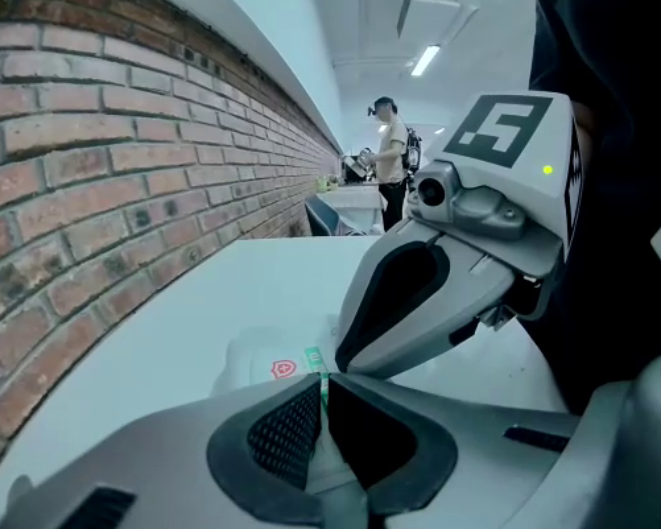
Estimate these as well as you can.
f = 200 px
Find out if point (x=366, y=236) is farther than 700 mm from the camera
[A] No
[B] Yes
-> [A] No
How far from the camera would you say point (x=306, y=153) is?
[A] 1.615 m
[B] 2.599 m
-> [A] 1.615 m
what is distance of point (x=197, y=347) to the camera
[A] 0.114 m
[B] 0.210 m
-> [B] 0.210 m
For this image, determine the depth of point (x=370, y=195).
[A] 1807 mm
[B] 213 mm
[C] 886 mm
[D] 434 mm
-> [A] 1807 mm
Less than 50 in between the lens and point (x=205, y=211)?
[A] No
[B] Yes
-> [B] Yes
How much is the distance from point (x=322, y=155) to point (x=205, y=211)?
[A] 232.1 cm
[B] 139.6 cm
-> [A] 232.1 cm
